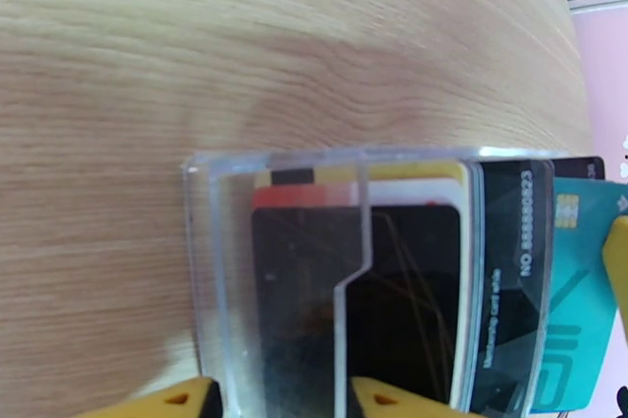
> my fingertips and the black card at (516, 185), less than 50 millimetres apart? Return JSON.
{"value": false}
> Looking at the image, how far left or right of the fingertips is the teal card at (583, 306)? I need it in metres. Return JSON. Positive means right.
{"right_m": 0.10}
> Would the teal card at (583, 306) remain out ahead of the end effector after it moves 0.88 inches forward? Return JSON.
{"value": false}
